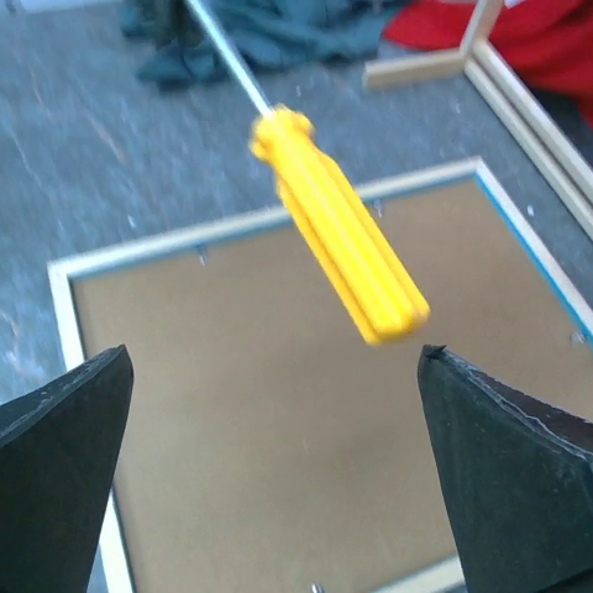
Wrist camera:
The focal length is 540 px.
Q: Work out how far the gripper fingertips are from the handle at <340, 227>. Use m.
A: Looks like 0.042m.
